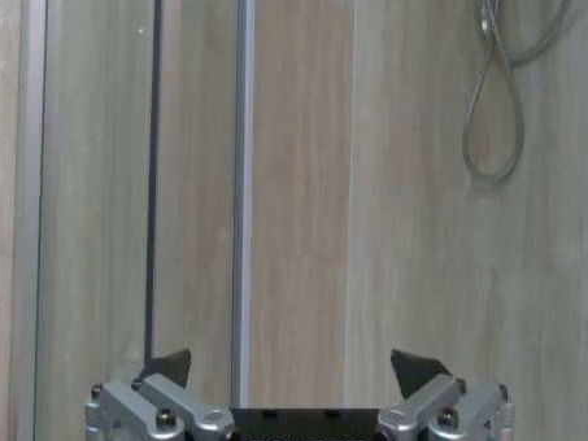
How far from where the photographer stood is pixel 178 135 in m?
0.386

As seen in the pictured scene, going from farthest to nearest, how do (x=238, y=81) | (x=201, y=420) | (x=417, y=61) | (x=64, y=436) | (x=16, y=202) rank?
(x=417, y=61), (x=16, y=202), (x=64, y=436), (x=238, y=81), (x=201, y=420)

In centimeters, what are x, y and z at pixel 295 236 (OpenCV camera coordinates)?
(0.4, 3.1, 112.1)

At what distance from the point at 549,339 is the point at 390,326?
354mm

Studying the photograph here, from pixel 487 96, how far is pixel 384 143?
0.862ft

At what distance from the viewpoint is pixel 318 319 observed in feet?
3.912

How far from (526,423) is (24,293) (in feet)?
3.144

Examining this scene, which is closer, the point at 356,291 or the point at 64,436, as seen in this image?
the point at 64,436

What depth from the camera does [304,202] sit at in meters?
1.144

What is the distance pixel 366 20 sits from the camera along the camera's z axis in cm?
121.7

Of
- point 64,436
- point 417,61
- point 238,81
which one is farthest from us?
point 417,61

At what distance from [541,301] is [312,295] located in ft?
1.760

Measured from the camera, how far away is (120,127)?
0.433 meters

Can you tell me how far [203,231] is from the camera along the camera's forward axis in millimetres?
373

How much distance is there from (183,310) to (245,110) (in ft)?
0.481

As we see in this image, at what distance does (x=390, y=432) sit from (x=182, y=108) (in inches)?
12.23

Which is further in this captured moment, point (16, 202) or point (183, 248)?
point (16, 202)

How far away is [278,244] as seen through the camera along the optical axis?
107.8 cm

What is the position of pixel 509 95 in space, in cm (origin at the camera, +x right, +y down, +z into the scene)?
(47.8, -20.9, 96.3)

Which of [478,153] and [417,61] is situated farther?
[417,61]

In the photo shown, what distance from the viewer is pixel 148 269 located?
0.391 metres

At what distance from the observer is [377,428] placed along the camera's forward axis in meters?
0.142

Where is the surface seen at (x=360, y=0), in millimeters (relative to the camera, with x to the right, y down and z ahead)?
(192, -481, 1240)
